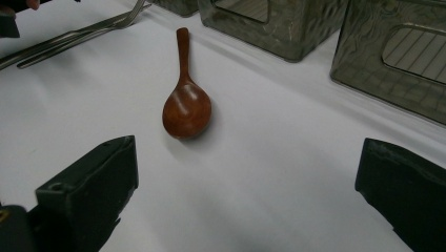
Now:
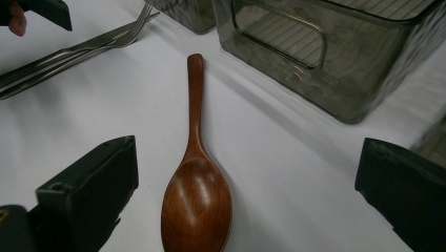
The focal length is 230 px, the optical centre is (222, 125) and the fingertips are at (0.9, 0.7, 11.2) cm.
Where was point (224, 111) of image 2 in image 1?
[206, 62]
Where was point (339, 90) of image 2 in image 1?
[283, 36]
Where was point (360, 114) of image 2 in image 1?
[299, 53]
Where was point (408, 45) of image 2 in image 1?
out of view
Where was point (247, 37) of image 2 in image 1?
[220, 9]
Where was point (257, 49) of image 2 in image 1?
[228, 20]
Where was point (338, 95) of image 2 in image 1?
[283, 40]
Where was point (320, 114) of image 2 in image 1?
[274, 59]
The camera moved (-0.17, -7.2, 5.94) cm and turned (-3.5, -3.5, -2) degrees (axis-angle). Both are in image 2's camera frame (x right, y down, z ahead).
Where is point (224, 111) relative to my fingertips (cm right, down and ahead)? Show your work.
Match in image 1: (206, 62)
Lens distortion: small
With the camera's turn undone = (206, 62) rotated by (3.5, 3.5, 2) degrees = (222, 46)
Shift in y = 46 - 111 = -65 px
Pixels from centre = 46 - 125 = -79 px
Depth = (focal length × move down - pixels from centre × move ahead) / shift = (230 × (-7.2) - (-79) × 5.94) / (-65) = (-1656 - (-469.26)) / (-65) = -1186.74 / (-65) = 18.3 cm
Right of the camera = (x - centre x) × depth / focal length = (224 - 222) × 18.3 / 230 = 0.2 cm
Down from the camera = (y - centre y) × depth / focal length = (111 - 125) × 18.3 / 230 = -1.1 cm
From the fingertips = (right, down, depth) - fingertips = (0.2, -1.1, 18.3) - (0.9, 0.7, 11.2) = (-0.7, -1.8, 7.1) cm
Is that point where the fingertips would close? no
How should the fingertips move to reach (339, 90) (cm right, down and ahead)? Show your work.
Match in image 1: (283, 36)
Lens distortion: small
With the camera's turn undone = (283, 36) rotated by (3.5, 3.5, 2) degrees = (304, 20)
Shift in y = 20 - 90 = -70 px
Pixels from centre = 20 - 125 = -105 px
Depth = (focal length × move down - pixels from centre × move ahead) / shift = (230 × (-7.2) - (-105) × 5.94) / (-70) = (-1656 - (-623.7)) / (-70) = -1032.3 / (-70) = 14.7 cm
Right of the camera = (x - centre x) × depth / focal length = (339 - 222) × 14.7 / 230 = 7.5 cm
Down from the camera = (y - centre y) × depth / focal length = (90 - 125) × 14.7 / 230 = -2.2 cm
From the fingertips = (right, down, depth) - fingertips = (7.5, -2.2, 14.7) - (0.9, 0.7, 11.2) = (6.6, -2.9, 3.5) cm
Is that point where the fingertips would close? no
